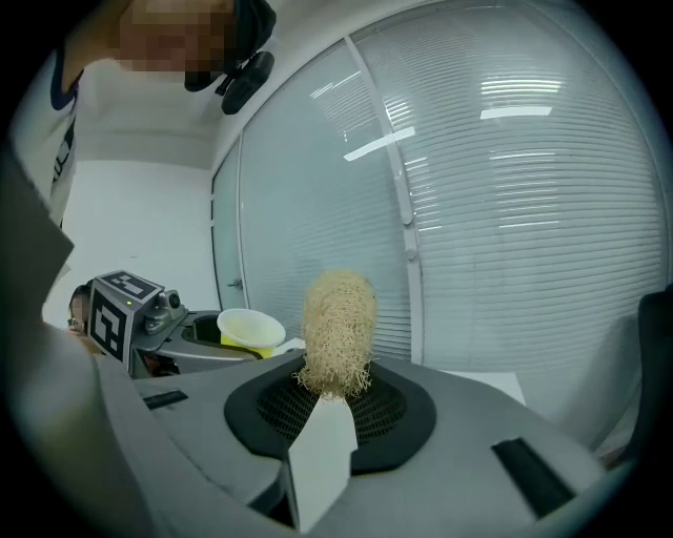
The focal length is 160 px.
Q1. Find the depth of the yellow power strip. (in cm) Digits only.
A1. no yellow power strip in this image

